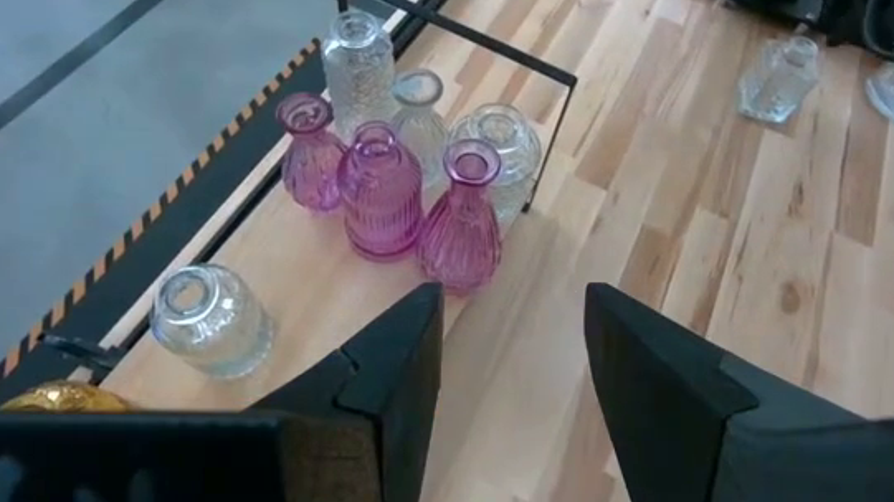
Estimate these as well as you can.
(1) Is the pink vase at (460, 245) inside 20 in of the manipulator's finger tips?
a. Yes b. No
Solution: a
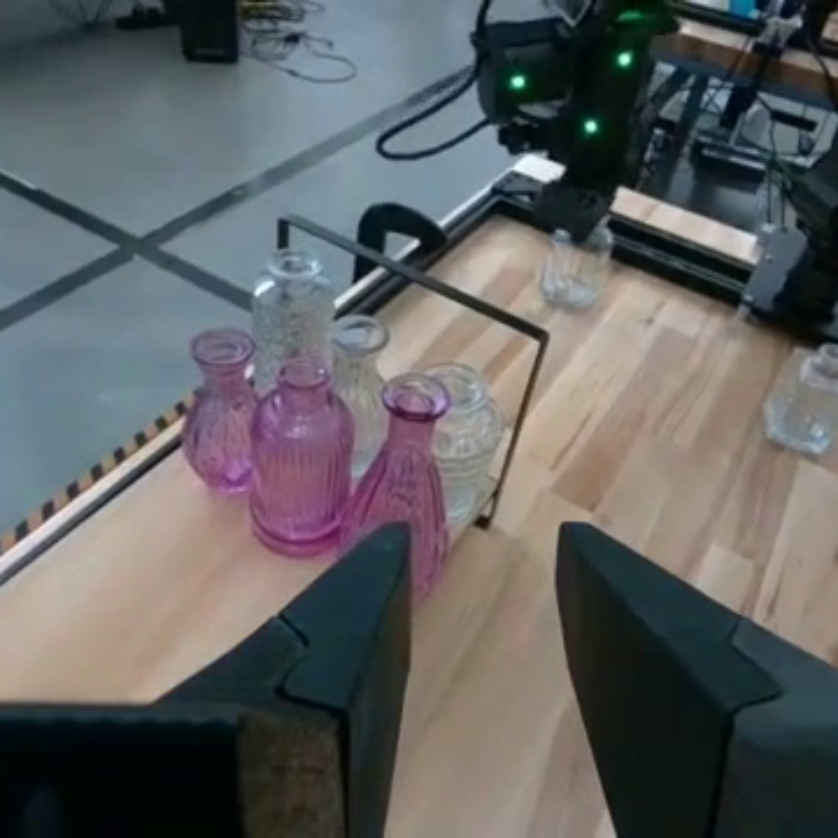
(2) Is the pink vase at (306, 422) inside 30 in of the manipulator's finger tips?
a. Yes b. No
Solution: a
